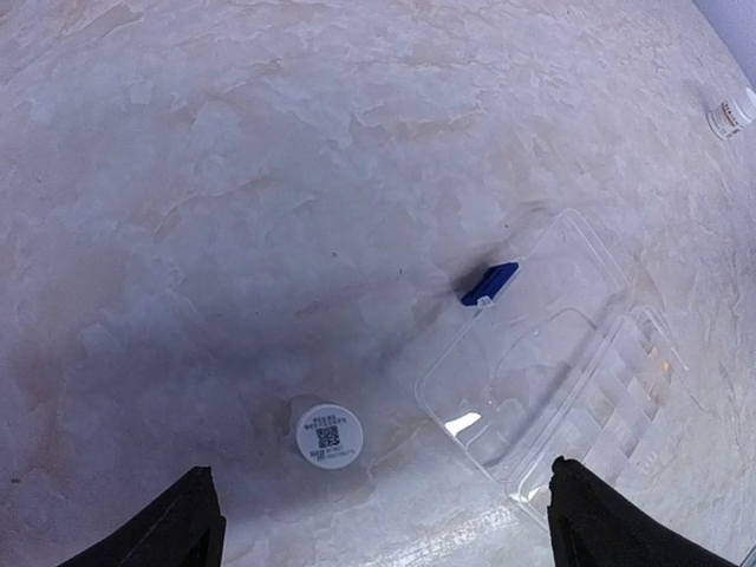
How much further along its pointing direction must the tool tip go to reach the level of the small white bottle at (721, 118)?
270 millimetres.
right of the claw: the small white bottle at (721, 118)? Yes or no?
Yes.
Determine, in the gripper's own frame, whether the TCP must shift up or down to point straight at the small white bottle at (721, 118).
Up.
